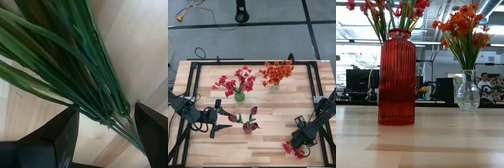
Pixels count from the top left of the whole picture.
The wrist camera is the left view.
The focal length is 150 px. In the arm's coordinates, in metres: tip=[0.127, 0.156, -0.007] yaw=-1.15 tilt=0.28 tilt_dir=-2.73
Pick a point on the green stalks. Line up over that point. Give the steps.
Green stalks: pixel (81, 80)
Going straight down, the gripper lands at: (108, 110)
Offset right in the picture ≈ -0.018 m
Offset up in the picture ≈ 0.031 m
Picture right, in the arm's axes = (cos(yaw), sin(yaw)) = (cos(-1.15), sin(-1.15)) = (0.408, -0.913)
Picture up, in the arm's axes = (-sin(yaw), cos(yaw)) = (0.913, 0.408)
Move = offset right × picture right + offset up × picture up = -0.018 × (0.408, -0.913) + 0.031 × (0.913, 0.408) = (0.021, 0.029) m
Target = tip + move = (0.127, 0.156) + (0.021, 0.029) = (0.148, 0.185) m
Length of the move = √(0.021² + 0.029²) = 0.036 m
Lined up already (within 0.02 m)? 0.036 ≥ 0.02, so no
